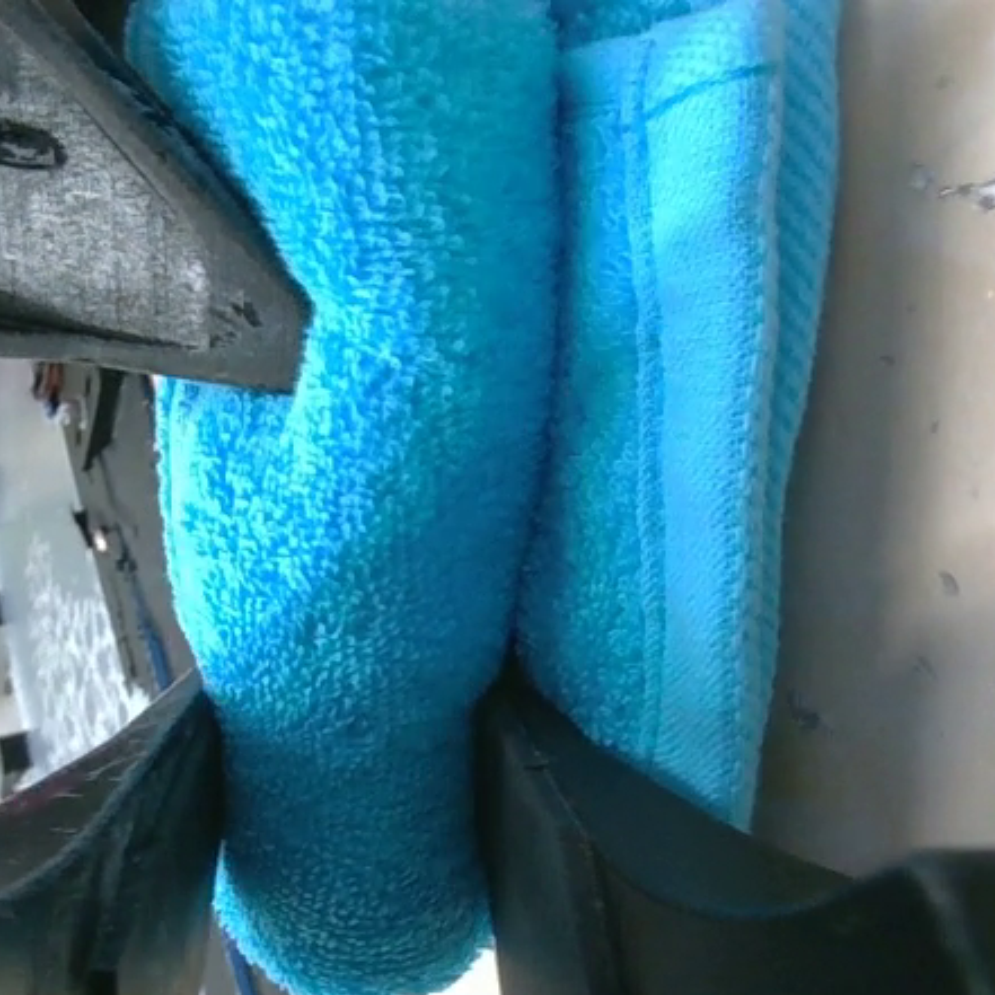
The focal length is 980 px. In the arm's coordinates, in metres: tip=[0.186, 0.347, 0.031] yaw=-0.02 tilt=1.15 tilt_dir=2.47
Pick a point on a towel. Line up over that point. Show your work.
Towel: pixel (346, 497)
Where the gripper would land: (471, 656)
Gap right in the picture ≈ 0.027 m, after correcting for the viewing angle (in raw pixels, the point is left of the landing spot)
Gap up in the picture ≈ 0.037 m
Picture right, in the arm's axes = (cos(yaw), sin(yaw)) = (cos(-0.02), sin(-0.02)) = (1.000, -0.020)
Picture up, in the arm's axes = (-sin(yaw), cos(yaw)) = (0.020, 1.000)
Move = gap right · picture right + gap up · picture up = 0.027 · (1.000, -0.020) + 0.037 · (0.020, 1.000) = (0.028, 0.036) m
Target = tip + move = (0.186, 0.347) + (0.028, 0.036) = (0.214, 0.383) m
Distance to move = √(0.028² + 0.036²) = 0.046 m
Lined up already (within 0.02 m)? 0.046 ≥ 0.02, so no
